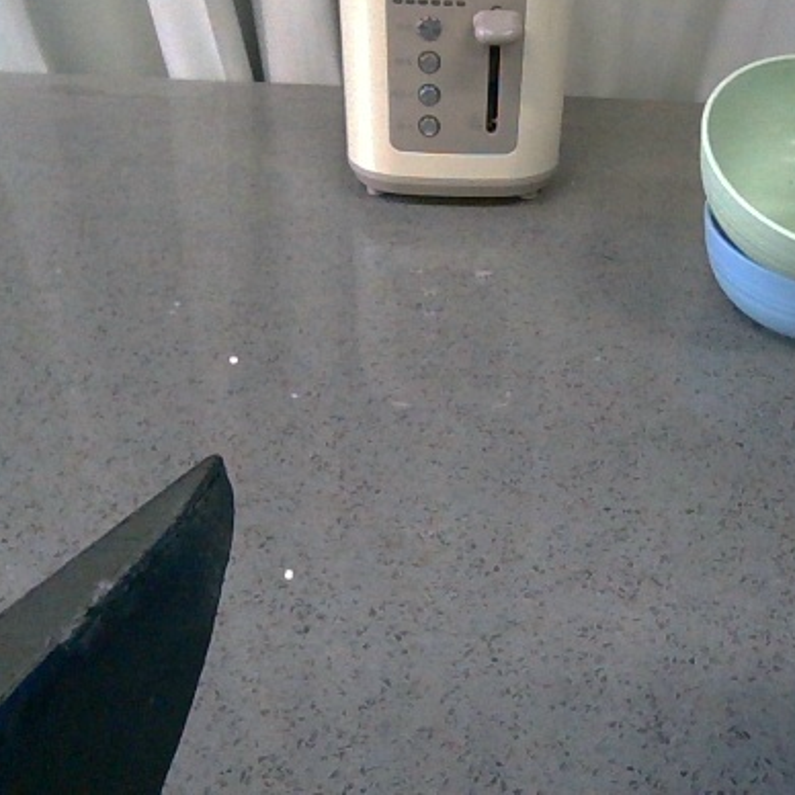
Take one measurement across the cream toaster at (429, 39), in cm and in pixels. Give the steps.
Physical size: about 14.1 cm
Edges: (343, 39), (566, 39)
Apparent size = 566 - 343 = 223 px
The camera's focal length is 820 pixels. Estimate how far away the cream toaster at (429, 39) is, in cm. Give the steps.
Distance from the camera = focal length * physical size / apparent size = 820 * 14.1 / 223 = 51.8 cm
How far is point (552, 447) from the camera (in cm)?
37.2
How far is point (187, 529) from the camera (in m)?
0.09
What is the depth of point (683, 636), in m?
0.29
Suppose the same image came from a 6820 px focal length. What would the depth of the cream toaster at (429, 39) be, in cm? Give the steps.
Distance from the camera = focal length * physical size / apparent size = 6820 * 14.1 / 223 = 431.2 cm
